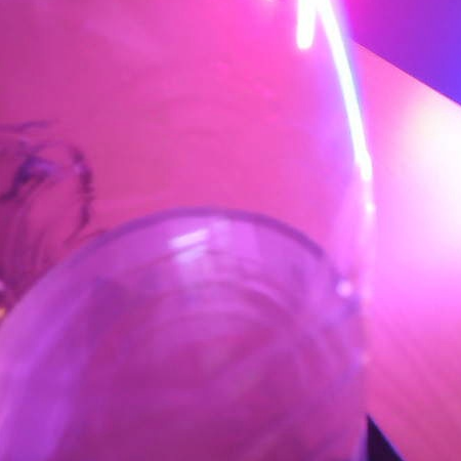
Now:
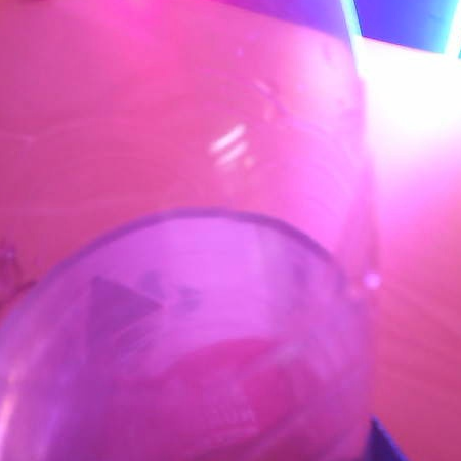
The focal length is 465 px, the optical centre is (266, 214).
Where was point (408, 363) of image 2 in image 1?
[404, 440]
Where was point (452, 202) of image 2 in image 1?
out of view
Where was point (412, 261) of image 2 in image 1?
[444, 343]
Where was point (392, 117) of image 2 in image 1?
out of view
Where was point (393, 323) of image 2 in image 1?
[404, 395]
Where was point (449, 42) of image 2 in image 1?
out of view
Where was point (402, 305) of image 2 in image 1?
[418, 381]
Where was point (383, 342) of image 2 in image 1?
[386, 409]
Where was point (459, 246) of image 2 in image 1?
out of view
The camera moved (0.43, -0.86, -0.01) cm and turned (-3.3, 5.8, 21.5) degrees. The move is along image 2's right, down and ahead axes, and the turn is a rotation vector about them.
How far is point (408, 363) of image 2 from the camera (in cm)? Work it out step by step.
Match in image 1: (404, 440)
Lens distortion: small
Corrected for the turn = (404, 440) rotated by (3.3, -5.8, -21.5) degrees = (416, 348)
Disparity in y = 348 − 363 = -15 px
Pixels from centre = 348 − 214 = 134 px
Depth = (focal length × move down − pixels from centre × move ahead) / disparity = (465 × (-0.86) − 134 × (-0.01)) / (-15) = (-399.9 − (-1.34)) / (-15) = -398.56 / (-15) = 26.6 cm
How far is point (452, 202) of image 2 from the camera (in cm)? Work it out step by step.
Match in image 1: out of view, so can't triangulate
Depth ≈ 37.0 cm
